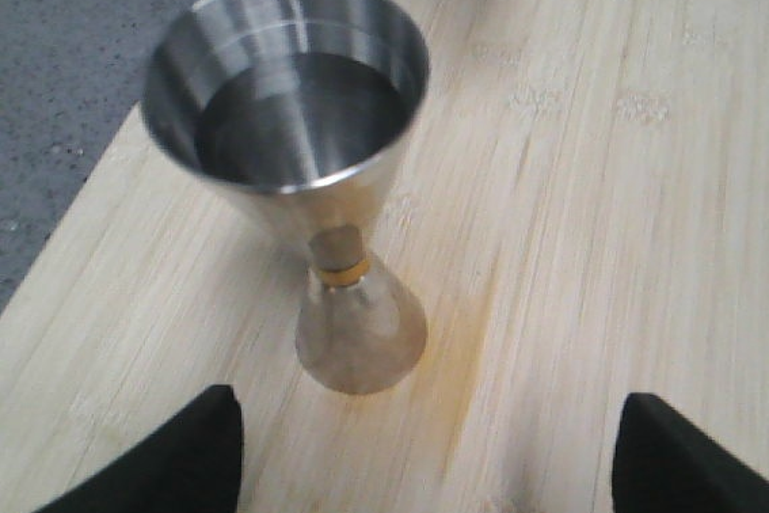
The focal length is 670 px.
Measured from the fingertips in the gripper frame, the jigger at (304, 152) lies 2 cm left, 4 cm up and 3 cm forward.
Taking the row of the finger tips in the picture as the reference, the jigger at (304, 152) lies above it.
